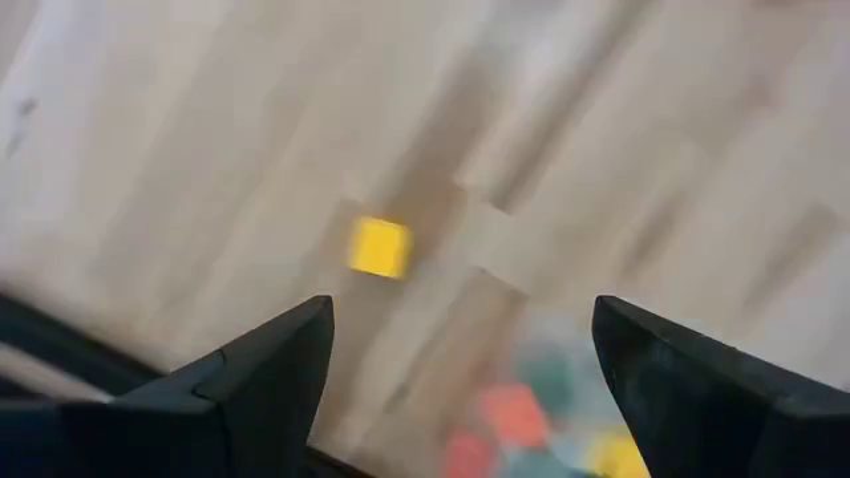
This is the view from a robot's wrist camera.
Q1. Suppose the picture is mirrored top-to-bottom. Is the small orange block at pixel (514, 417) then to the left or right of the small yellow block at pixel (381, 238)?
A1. right

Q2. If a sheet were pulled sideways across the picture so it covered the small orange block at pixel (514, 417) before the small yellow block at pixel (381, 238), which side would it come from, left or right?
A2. right

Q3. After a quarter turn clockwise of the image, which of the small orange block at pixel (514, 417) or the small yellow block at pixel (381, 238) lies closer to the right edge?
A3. the small yellow block

